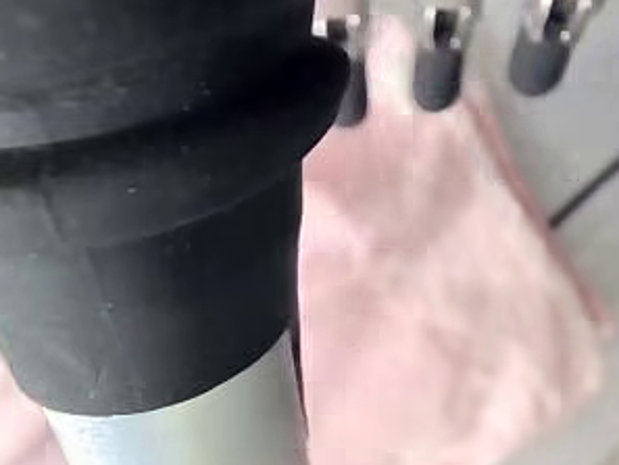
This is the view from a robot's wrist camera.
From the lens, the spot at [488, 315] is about 425 mm away.
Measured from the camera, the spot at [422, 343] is 421 mm away.
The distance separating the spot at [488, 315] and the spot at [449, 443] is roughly 96 mm.
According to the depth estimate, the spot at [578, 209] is 494 mm from the camera.
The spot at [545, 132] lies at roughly 465 mm from the camera.
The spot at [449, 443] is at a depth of 448 mm.
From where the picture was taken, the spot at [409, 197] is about 431 mm away.
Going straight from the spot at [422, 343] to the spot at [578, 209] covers 186 mm.
